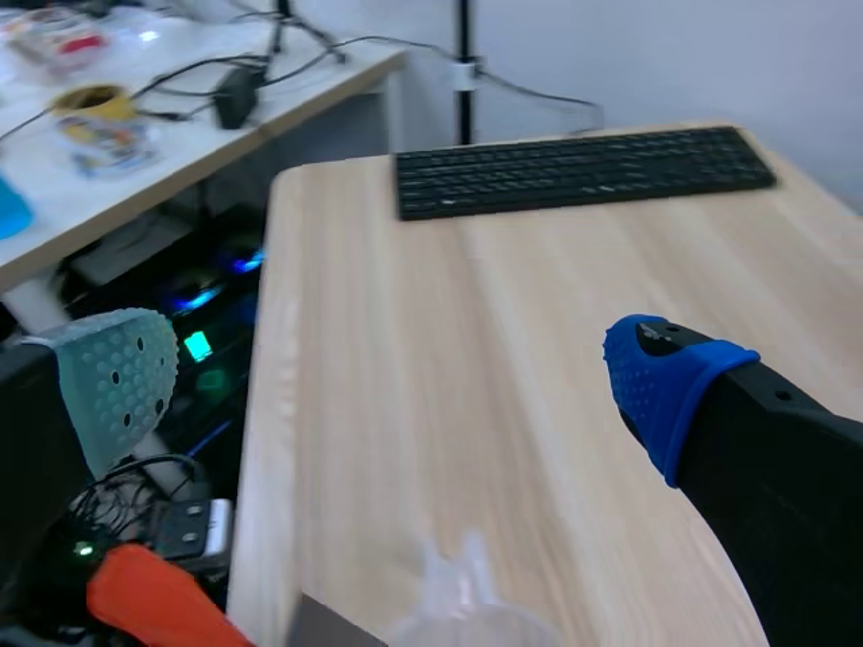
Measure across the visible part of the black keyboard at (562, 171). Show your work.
Real span ≈ 40.8 cm
Endpoints: (396, 187), (758, 153)
Apparent span = √((758 - 396)² + (187 - 153)²) = 364 px
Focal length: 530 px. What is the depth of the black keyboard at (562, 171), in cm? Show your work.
Distance from the camera = focal length × real span / apparent span = 530 × 40.8 / 364 = 59.4 cm
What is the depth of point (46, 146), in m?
0.70
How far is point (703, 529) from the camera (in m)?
0.32
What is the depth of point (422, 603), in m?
0.30
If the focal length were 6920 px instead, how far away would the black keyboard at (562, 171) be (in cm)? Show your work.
Distance from the camera = focal length × real span / apparent span = 6920 × 40.8 / 364 = 775.6 cm
